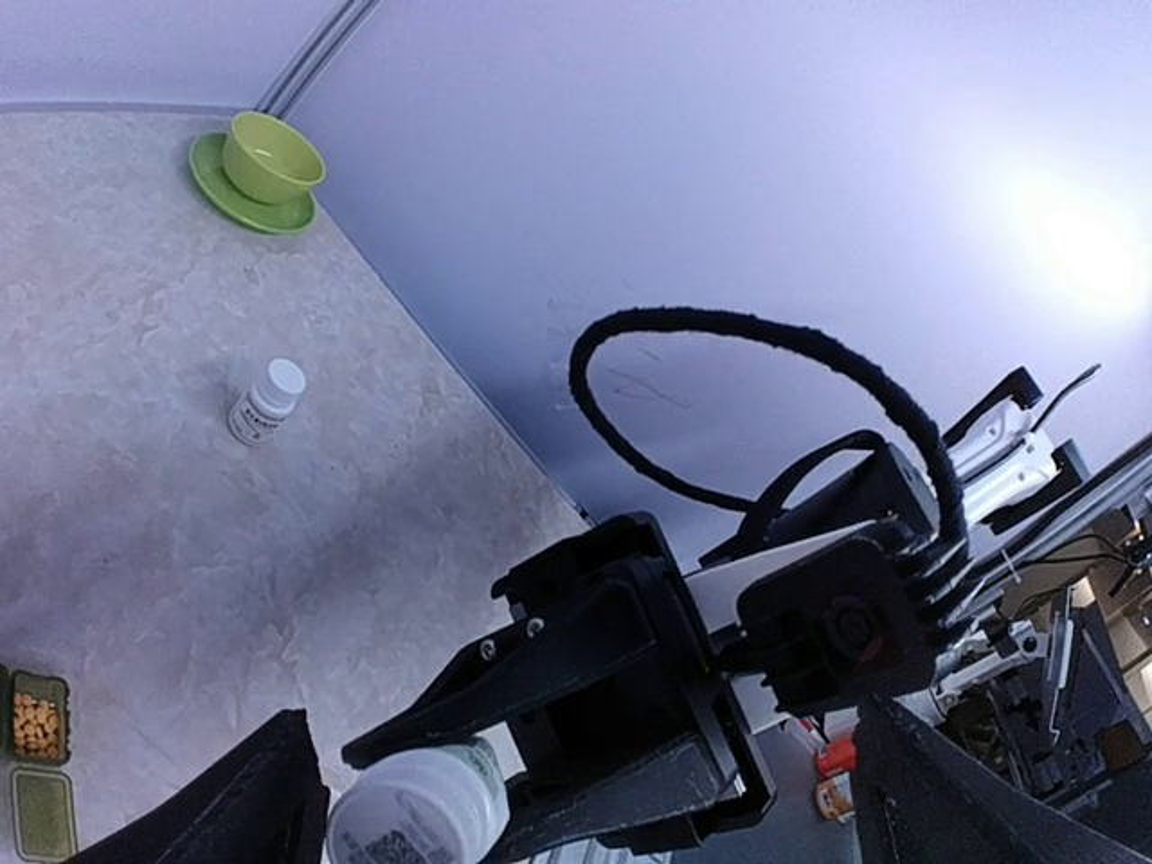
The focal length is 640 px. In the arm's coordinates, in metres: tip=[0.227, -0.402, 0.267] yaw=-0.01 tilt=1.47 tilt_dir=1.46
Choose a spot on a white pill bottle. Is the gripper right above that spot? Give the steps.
White pill bottle: pixel (425, 805)
Where the gripper would land: (478, 791)
Offset right in the image ~ -0.013 m
Offset up in the image ~ -0.008 m
Image right, in the arm's axes = (cos(yaw), sin(yaw)) = (cos(-0.01), sin(-0.01)) = (1.000, -0.010)
Image up, in the arm's axes = (-sin(yaw), cos(yaw)) = (0.010, 1.000)
Move = offset right * image right + offset up * image up = -0.013 * (1.000, -0.010) + (-0.008) * (0.010, 1.000) = (-0.013, -0.008) m
Target = tip + move = (0.227, -0.402) + (-0.013, -0.008) = (0.214, -0.410) m
Length of the move = sqrt((-0.013)**2 + (-0.008)**2) = 0.015 m
Lined up (within 0.02 m)? 0.015 < 0.02, so yes
